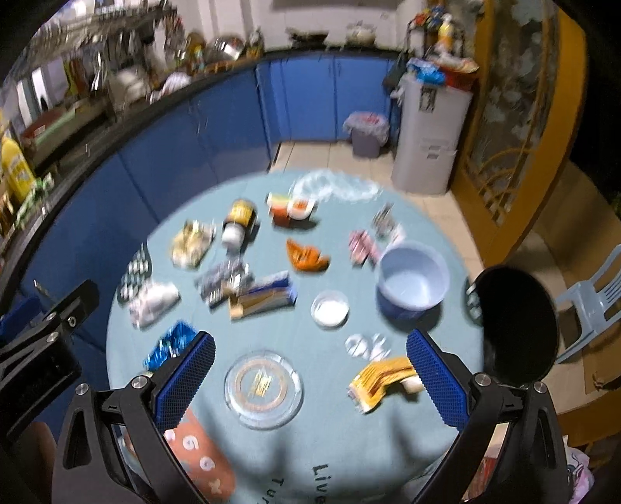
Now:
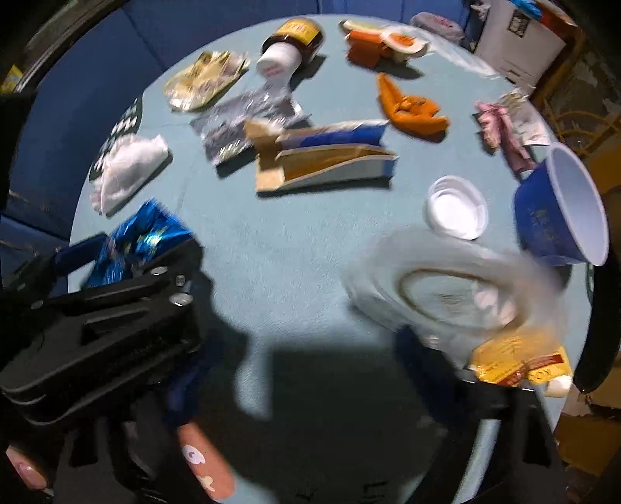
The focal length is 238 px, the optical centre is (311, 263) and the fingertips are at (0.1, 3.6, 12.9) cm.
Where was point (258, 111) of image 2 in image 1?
[226, 276]
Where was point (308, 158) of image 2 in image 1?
[252, 299]
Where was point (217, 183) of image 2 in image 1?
[210, 315]
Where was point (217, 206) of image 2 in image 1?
[212, 327]
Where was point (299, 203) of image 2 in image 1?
[251, 322]
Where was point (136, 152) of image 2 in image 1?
[162, 294]
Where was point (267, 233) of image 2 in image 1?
[238, 338]
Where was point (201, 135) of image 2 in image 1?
[198, 287]
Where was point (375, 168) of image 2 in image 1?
[283, 299]
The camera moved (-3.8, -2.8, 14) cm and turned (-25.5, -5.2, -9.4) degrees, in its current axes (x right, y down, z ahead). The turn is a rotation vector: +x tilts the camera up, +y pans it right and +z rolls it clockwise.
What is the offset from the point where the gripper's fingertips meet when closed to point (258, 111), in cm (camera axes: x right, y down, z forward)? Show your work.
Match in image 1: (226, 276)
Lens distortion: too large to triangulate
Estimated depth ≈ 13.0 cm
Right of the camera ≈ -3.4 cm
Down from the camera ≈ -9.9 cm
From the fingertips = (right, down, depth) - fingertips = (-3.4, -9.9, 13.0) - (0.1, 3.6, 12.9) = (-3.5, -13.5, 0.1) cm
Between the fingers? no
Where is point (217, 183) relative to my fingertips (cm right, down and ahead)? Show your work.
Match in image 1: (210, 315)
Lens distortion: too large to triangulate
Estimated depth ≈ 13.4 cm
Right of the camera ≈ -5.8 cm
Down from the camera ≈ -5.0 cm
From the fingertips = (right, down, depth) - fingertips = (-5.8, -5.0, 13.4) - (0.1, 3.6, 12.9) = (-5.9, -8.6, 0.5) cm
Between the fingers? no
